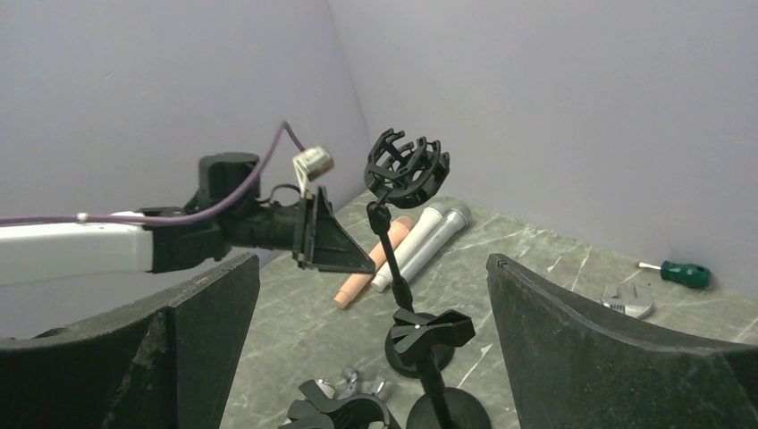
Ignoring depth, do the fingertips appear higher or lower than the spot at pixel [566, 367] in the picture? higher
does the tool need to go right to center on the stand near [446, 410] yep
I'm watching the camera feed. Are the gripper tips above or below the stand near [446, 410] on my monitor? above
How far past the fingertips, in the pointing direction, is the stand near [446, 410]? around 33 millimetres
